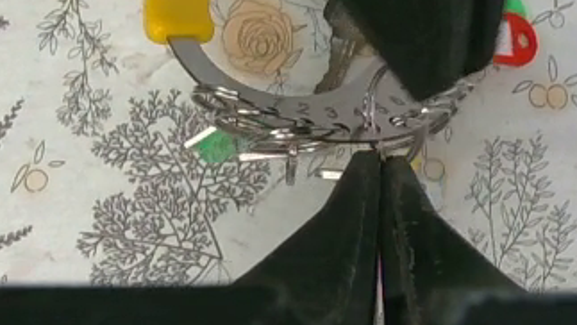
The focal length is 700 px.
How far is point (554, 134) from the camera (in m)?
0.274
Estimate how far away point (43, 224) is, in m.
0.232
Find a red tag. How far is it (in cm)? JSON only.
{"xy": [515, 40], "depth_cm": 27.0}
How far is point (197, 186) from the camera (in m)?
0.244
